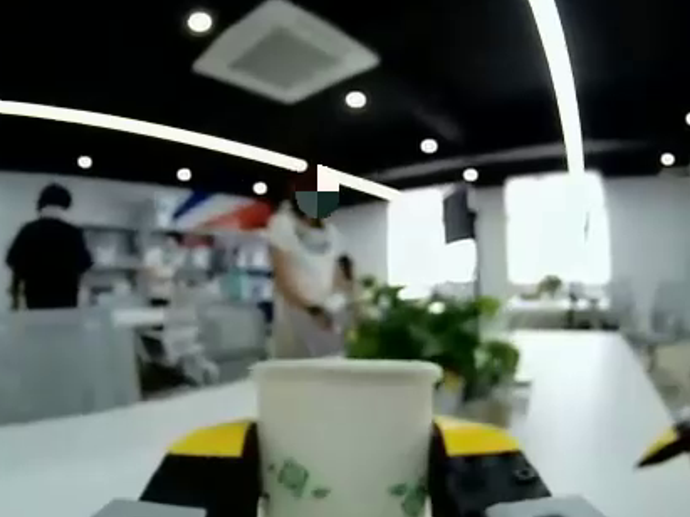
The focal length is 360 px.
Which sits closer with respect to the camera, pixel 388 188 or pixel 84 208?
pixel 84 208

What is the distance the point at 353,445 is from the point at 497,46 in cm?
312.0

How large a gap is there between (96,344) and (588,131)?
499.5 cm

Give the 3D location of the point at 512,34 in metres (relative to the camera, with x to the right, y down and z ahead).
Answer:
(1.304, -1.737, 2.144)

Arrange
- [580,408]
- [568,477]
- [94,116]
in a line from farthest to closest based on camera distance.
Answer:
[94,116] > [580,408] > [568,477]

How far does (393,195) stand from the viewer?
6.342 m

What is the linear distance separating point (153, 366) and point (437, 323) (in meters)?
2.413

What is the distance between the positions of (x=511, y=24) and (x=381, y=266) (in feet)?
16.013

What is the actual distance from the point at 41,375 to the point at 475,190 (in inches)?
231.15

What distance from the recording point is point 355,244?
270.85 inches

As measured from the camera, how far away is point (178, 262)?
181.17 inches

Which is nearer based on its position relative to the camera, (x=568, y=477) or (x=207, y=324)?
(x=568, y=477)

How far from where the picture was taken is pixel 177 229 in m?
5.094

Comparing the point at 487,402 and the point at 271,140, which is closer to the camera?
the point at 487,402

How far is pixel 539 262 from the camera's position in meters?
4.832

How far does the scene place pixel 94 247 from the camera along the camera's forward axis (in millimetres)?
3980

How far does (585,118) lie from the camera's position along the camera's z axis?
324.2 centimetres

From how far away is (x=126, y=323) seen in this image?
228.4 cm

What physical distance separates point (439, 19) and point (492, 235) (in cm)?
386.8

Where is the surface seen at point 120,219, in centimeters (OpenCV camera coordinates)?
(-318.3, -59.1, 434.0)

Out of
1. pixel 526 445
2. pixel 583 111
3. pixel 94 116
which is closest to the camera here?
pixel 526 445

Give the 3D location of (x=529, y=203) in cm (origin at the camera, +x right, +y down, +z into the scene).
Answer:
(285.0, -85.9, 496.7)

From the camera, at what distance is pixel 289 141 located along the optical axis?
457.4 cm
